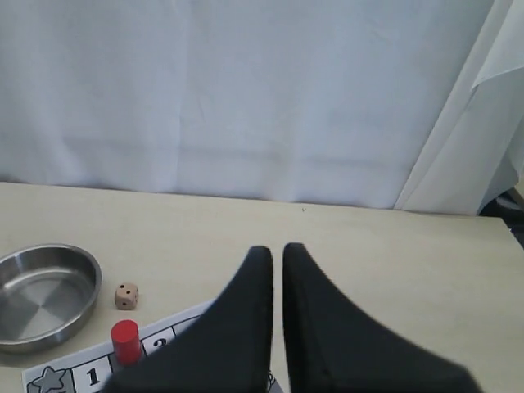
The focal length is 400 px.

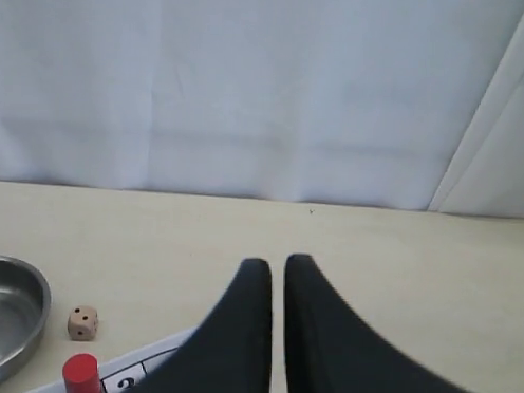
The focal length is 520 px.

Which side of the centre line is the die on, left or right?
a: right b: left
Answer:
b: left
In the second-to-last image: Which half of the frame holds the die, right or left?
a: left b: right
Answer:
a: left
